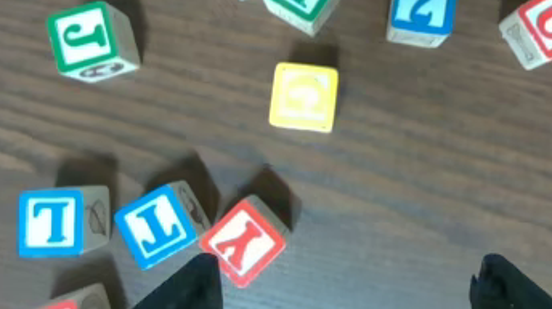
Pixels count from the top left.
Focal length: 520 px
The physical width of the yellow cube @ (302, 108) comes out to 29 millimetres.
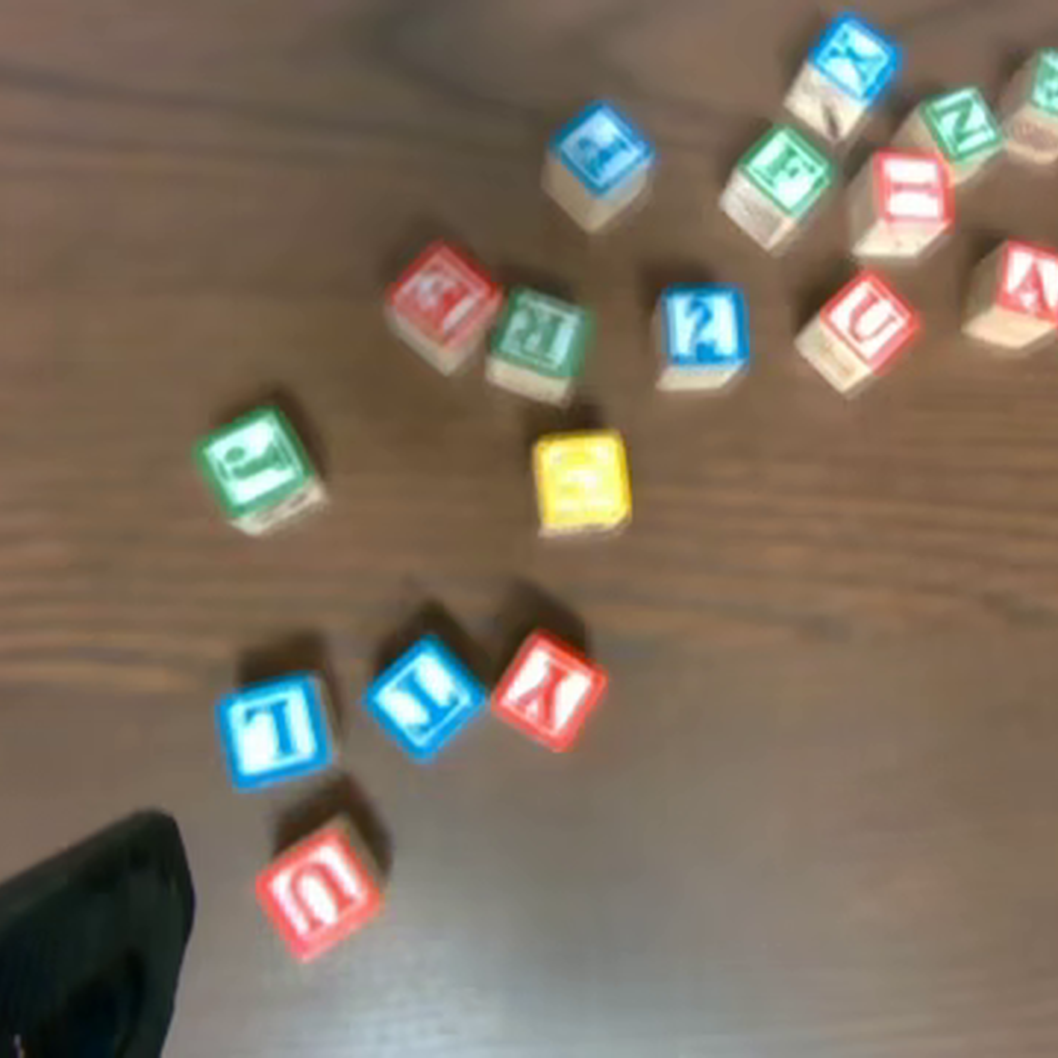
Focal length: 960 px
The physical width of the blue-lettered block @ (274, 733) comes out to 32 millimetres.
